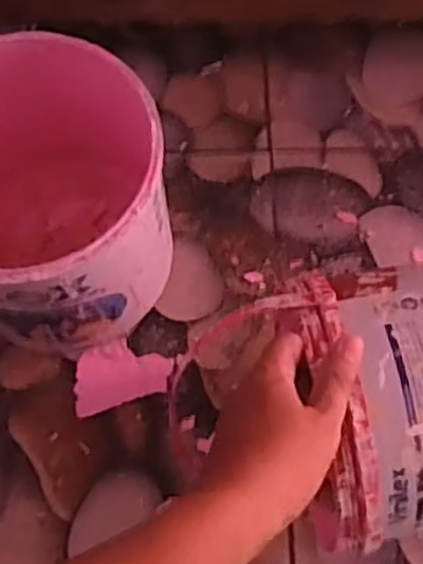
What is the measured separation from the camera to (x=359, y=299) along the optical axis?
49.0 cm

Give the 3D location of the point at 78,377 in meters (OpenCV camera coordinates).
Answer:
(-0.106, 0.076, 0.641)

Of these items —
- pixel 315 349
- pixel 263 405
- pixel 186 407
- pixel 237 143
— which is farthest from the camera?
pixel 237 143

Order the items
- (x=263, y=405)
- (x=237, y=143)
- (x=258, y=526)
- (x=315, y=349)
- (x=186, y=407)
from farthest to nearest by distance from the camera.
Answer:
(x=237, y=143), (x=186, y=407), (x=315, y=349), (x=263, y=405), (x=258, y=526)

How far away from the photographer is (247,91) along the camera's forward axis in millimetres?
728

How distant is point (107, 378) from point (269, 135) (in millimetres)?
263

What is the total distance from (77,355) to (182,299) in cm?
9.6

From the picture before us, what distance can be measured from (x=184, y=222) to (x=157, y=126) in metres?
0.19

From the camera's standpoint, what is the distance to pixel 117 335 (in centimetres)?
64.8

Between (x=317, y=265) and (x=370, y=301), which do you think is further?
(x=317, y=265)

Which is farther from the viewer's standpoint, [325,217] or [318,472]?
[325,217]

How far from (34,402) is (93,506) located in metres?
0.09

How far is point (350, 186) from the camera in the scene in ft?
2.28

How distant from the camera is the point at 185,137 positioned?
0.71 meters

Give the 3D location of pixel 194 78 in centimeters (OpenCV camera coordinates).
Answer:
(-1.7, -19.4, 73.3)

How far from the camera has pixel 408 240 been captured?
67.5cm

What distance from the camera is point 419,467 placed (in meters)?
0.46

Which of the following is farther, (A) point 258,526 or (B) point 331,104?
(B) point 331,104

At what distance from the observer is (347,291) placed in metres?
0.50

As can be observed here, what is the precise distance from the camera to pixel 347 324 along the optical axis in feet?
1.56

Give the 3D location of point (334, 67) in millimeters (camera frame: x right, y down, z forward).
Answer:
(120, -210, 743)

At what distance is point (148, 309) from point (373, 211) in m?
0.22

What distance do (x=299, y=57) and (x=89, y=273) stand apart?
355 millimetres
